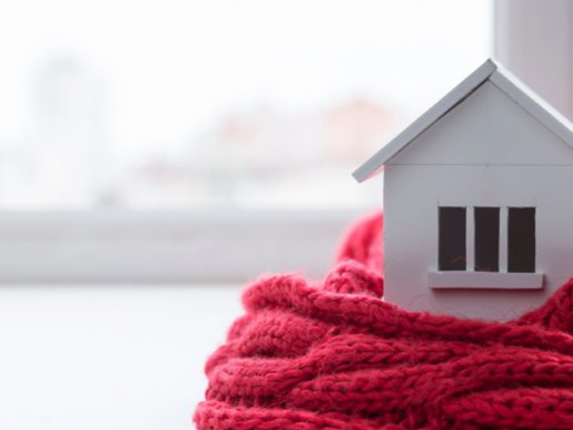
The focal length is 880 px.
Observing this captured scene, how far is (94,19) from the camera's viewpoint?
1.16 meters

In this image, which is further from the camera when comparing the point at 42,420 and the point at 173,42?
the point at 173,42

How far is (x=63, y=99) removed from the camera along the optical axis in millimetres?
1186

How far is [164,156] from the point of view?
1.17 meters

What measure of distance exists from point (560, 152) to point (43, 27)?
886mm

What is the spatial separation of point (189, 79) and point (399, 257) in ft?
2.46

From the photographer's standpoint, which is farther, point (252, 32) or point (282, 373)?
point (252, 32)

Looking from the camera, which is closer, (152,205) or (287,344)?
(287,344)

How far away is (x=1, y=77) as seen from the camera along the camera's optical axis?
119cm

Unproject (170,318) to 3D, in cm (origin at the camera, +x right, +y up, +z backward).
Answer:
(-11, -10, -87)

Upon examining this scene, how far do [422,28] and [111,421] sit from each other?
72 centimetres

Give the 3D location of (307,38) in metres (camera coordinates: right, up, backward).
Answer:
(0.03, 0.22, -1.13)

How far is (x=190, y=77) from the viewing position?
1.15 metres

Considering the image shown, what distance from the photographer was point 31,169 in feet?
3.92

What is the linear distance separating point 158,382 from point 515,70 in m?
0.58

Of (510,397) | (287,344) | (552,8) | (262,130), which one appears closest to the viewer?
(510,397)

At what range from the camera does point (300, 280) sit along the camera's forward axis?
47cm

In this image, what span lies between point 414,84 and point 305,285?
705 mm

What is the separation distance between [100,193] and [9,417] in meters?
0.66

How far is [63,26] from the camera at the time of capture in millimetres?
1164

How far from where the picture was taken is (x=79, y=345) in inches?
29.3

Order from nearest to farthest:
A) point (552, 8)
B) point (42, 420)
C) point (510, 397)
point (510, 397) → point (42, 420) → point (552, 8)

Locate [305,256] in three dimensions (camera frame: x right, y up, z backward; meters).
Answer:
(0.02, -0.05, -1.10)
